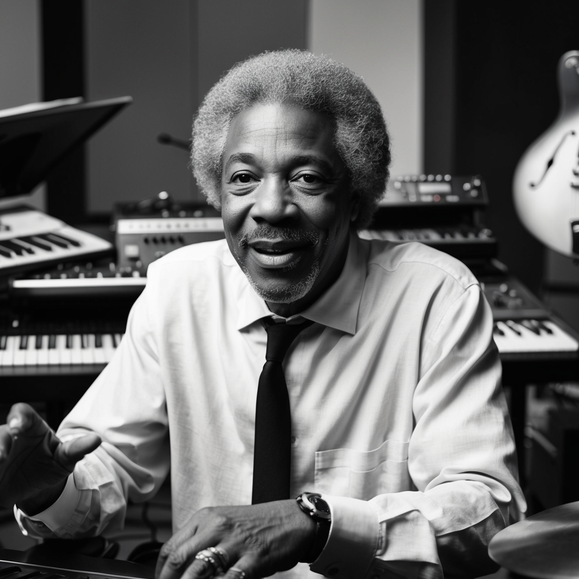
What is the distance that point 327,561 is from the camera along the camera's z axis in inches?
49.9

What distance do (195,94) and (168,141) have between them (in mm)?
2966

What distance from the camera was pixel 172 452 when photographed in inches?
65.0

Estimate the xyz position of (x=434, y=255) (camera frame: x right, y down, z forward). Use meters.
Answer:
(0.25, -0.06, 1.63)

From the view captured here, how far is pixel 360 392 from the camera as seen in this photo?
1.57 metres

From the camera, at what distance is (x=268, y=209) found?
1477 mm

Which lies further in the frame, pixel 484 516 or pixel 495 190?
pixel 495 190

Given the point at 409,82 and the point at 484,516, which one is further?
the point at 409,82

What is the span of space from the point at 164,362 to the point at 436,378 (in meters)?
0.47

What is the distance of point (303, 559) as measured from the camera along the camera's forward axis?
48.8 inches

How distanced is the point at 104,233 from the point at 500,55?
215cm

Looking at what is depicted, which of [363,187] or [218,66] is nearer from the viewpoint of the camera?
[363,187]

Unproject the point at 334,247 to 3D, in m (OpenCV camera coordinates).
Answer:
(0.07, -0.07, 1.57)

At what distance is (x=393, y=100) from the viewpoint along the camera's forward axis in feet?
17.6

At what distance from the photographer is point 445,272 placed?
1593mm

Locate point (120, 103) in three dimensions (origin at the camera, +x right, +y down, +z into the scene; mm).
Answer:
(-491, -543, 2753)

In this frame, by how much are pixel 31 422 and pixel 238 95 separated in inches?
25.0

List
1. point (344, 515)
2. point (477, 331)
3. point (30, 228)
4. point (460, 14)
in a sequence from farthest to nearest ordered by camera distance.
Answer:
point (460, 14) > point (30, 228) > point (477, 331) > point (344, 515)

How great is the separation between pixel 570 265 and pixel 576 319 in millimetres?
282

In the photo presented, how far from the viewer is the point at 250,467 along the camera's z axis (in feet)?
5.32

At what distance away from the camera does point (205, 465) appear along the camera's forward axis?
1648 mm

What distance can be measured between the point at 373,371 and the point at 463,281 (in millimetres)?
215

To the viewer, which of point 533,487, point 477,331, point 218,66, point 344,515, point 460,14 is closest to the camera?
point 344,515
